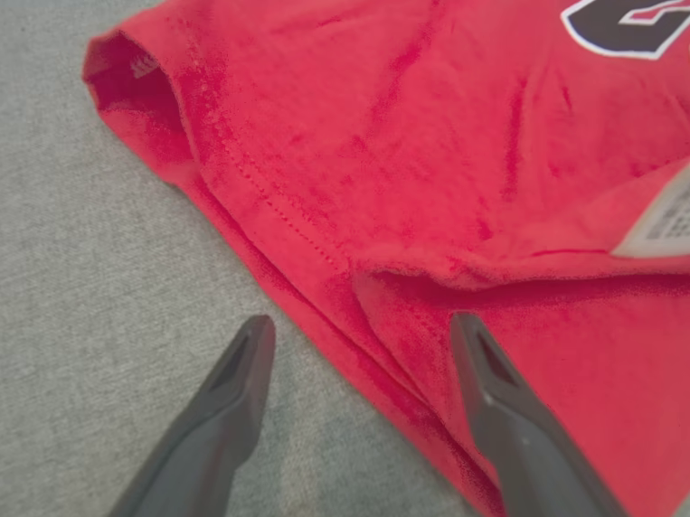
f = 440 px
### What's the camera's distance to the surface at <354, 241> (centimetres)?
12.7

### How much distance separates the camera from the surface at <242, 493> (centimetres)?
10.6

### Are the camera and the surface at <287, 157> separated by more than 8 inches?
No

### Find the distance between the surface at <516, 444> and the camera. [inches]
2.7

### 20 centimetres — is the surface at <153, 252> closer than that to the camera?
Yes

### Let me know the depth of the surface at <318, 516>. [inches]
4.1

